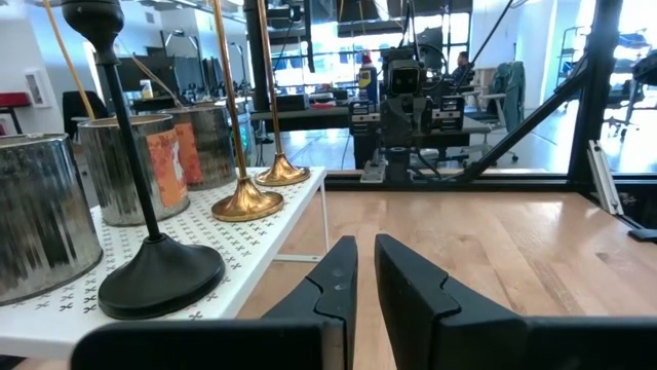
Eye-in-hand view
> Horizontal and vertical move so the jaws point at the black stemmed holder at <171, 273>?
The in-plane displacement between the gripper axis and the black stemmed holder at <171, 273> amounts to 0.098 m to the left and 0.051 m down.
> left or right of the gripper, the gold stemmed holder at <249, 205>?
In the photo, the gold stemmed holder at <249, 205> is found to the left of the gripper.
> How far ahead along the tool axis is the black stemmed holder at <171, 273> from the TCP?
Along the tool axis, the black stemmed holder at <171, 273> sits beyond the tool tip by 0.058 m.
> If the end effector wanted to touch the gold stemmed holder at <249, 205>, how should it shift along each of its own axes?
Measured from the fingertips in the gripper's frame, the gold stemmed holder at <249, 205> lies 0.082 m to the left, 0.058 m down and 0.171 m forward.
